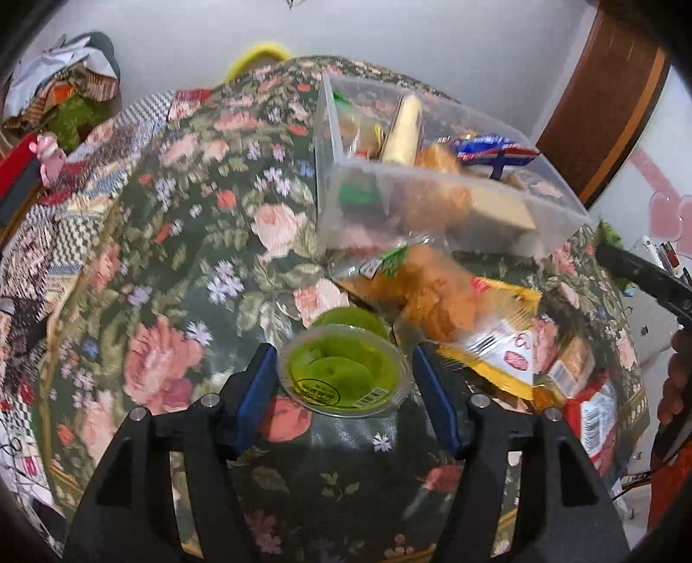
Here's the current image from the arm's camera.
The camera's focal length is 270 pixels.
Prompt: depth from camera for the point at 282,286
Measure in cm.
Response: about 15.9 cm

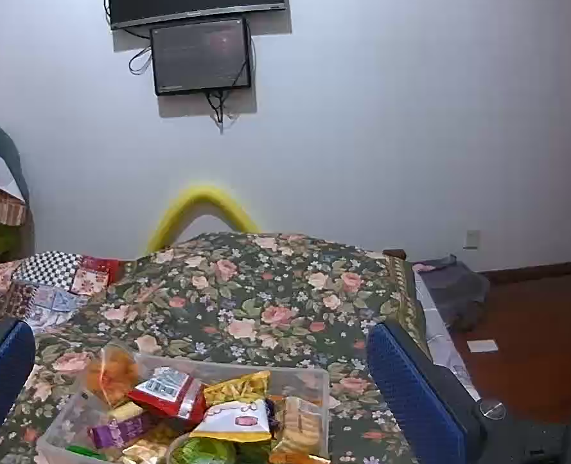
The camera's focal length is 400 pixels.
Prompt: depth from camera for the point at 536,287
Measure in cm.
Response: about 184.3 cm

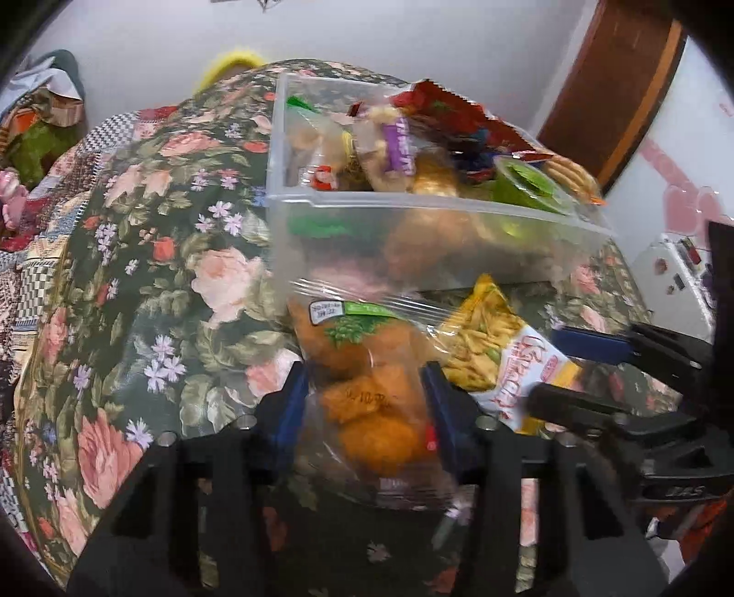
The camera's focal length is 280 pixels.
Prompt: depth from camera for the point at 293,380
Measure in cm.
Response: about 9.7 cm

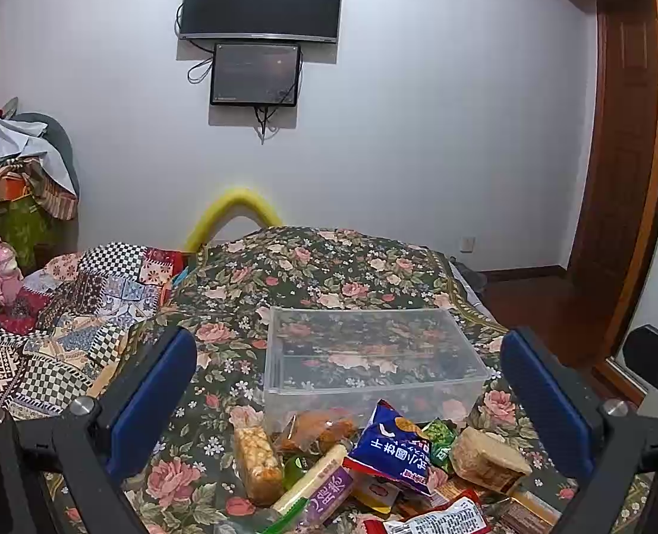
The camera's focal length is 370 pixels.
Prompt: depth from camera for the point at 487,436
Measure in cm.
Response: about 32.8 cm

